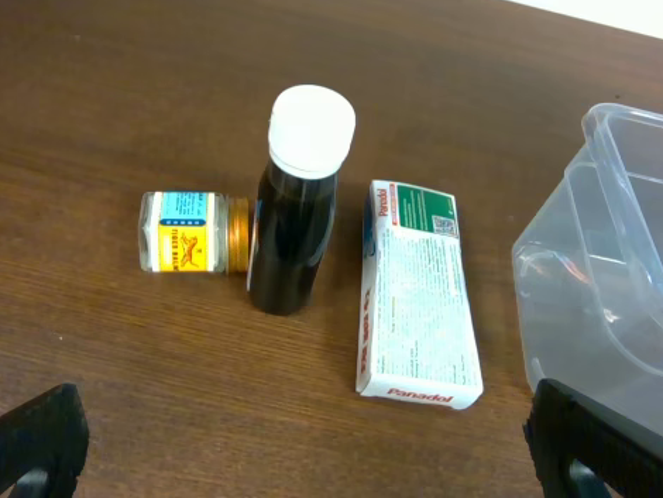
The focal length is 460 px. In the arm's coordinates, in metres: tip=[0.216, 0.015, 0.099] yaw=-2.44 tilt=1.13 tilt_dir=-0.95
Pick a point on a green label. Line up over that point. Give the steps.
Green label: at (428, 215)
Going straight down, the gripper lands: below the image
Offset right in the image ≈ 0.080 m
Offset up in the image ≈ 0.139 m
Image right, in the arm's axes = (cos(yaw), sin(yaw)) = (cos(-2.44), sin(-2.44)) = (-0.764, -0.645)
Image up, in the arm's axes = (-sin(yaw), cos(yaw)) = (0.645, -0.764)
Move = offset right * image right + offset up * image up = 0.080 * (-0.764, -0.645) + 0.139 * (0.645, -0.764) = (0.029, -0.158) m
Target = tip + move = (0.216, 0.015) + (0.029, -0.158) = (0.245, -0.143) m
Distance to move = sqrt(0.029^2 + (-0.158)^2) = 0.161 m
Lined up before moving (within 0.02 m)? 0.161 >= 0.02, so no
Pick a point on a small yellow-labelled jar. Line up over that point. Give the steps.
Small yellow-labelled jar: at (192, 223)
Going straight down, the gripper lands: below the image
Offset right in the image ≈ -0.042 m
Offset up in the image ≈ 0.105 m
Image right, in the arm's axes = (cos(yaw), sin(yaw)) = (cos(-2.44), sin(-2.44)) = (-0.764, -0.645)
Image up, in the arm's axes = (-sin(yaw), cos(yaw)) = (0.645, -0.764)
Move = offset right * image right + offset up * image up = -0.042 * (-0.764, -0.645) + 0.105 * (0.645, -0.764) = (0.100, -0.053) m
Target = tip + move = (0.216, 0.015) + (0.100, -0.053) = (0.316, -0.038) m
Distance to move = sqrt(0.100^2 + (-0.053)^2) = 0.113 m
Lined up before moving (within 0.02 m)? 0.113 >= 0.02, so no
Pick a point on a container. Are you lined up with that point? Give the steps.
Container: at (638, 246)
Going straight down, the gripper lands: below the image
Offset right in the image ≈ 0.130 m
Offset up in the image ≈ 0.075 m
Image right, in the arm's axes = (cos(yaw), sin(yaw)) = (cos(-2.44), sin(-2.44)) = (-0.764, -0.645)
Image up, in the arm's axes = (-sin(yaw), cos(yaw)) = (0.645, -0.764)
Move = offset right * image right + offset up * image up = 0.130 * (-0.764, -0.645) + 0.075 * (0.645, -0.764) = (-0.051, -0.141) m
Target = tip + move = (0.216, 0.015) + (-0.051, -0.141) = (0.165, -0.126) m
Distance to move = sqrt((-0.051)^2 + (-0.141)^2) = 0.150 m
Lined up (within 0.02 m)? 0.150 >= 0.02, so no
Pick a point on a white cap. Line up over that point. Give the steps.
White cap: at (312, 122)
Going straight down, the gripper lands: below the image
Offset right in the image ≈ 0.001 m
Offset up in the image ≈ 0.100 m
Image right, in the arm's axes = (cos(yaw), sin(yaw)) = (cos(-2.44), sin(-2.44)) = (-0.764, -0.645)
Image up, in the arm's axes = (-sin(yaw), cos(yaw)) = (0.645, -0.764)
Move = offset right * image right + offset up * image up = 0.001 * (-0.764, -0.645) + 0.100 * (0.645, -0.764) = (0.064, -0.077) m
Target = tip + move = (0.216, 0.015) + (0.064, -0.077) = (0.280, -0.062) m
Distance to move = sqrt(0.064^2 + (-0.077)^2) = 0.100 m
Lined up before moving (within 0.02 m)? 0.100 >= 0.02, so no
